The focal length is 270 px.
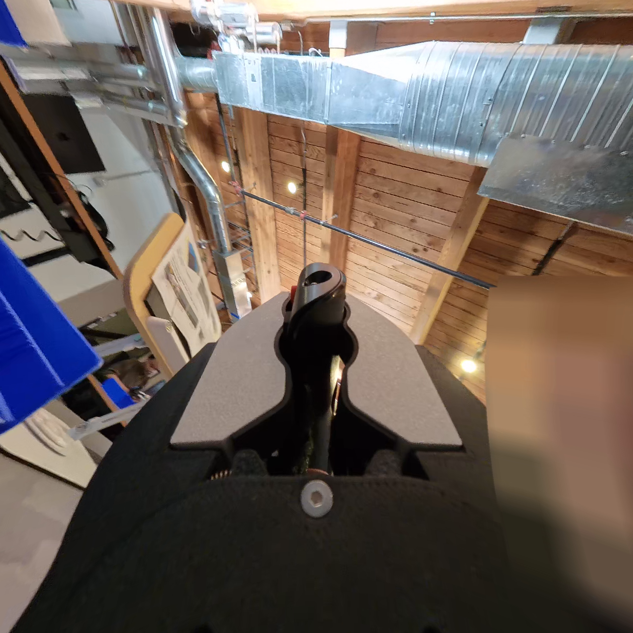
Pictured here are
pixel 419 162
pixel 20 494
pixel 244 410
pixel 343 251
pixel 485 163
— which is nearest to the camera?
pixel 244 410

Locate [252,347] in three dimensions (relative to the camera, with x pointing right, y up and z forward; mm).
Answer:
(-22, -11, 90)

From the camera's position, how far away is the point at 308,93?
1.748m

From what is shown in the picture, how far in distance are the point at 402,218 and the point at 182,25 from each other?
9.349 feet

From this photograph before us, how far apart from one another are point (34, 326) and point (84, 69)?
4489 millimetres

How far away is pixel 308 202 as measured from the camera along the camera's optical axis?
10.866 feet

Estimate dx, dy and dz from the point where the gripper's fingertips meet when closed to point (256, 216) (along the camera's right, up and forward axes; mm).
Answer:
(-810, 1328, 3408)

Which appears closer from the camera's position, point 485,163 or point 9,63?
point 9,63

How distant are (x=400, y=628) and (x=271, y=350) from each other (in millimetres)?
67

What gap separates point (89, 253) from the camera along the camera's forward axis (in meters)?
1.386

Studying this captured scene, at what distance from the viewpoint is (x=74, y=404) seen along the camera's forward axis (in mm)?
2395

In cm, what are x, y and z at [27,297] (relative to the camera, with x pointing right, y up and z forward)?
(-24.3, 1.6, 22.3)

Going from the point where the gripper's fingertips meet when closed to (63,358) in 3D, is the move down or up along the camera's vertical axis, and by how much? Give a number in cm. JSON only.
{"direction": "down", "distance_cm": 4.0}

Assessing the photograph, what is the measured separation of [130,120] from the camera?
11.648 ft

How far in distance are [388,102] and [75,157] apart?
164.6 centimetres

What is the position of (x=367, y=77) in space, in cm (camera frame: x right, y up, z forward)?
(28.5, 133.7, 148.6)

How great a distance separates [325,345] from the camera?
10.0 cm

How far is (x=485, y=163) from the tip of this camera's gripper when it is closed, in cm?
171.6

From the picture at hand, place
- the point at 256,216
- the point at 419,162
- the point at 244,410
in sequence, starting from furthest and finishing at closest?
the point at 256,216
the point at 419,162
the point at 244,410

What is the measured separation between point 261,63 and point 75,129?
130.1 cm

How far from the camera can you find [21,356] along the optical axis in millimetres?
182

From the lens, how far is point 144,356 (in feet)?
10.343

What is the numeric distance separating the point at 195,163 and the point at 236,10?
1.739 meters

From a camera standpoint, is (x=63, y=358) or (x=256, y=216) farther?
(x=256, y=216)

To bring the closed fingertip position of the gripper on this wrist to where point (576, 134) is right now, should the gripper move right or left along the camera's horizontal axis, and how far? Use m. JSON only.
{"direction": "right", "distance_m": 1.088}

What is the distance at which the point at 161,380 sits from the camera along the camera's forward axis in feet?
12.651
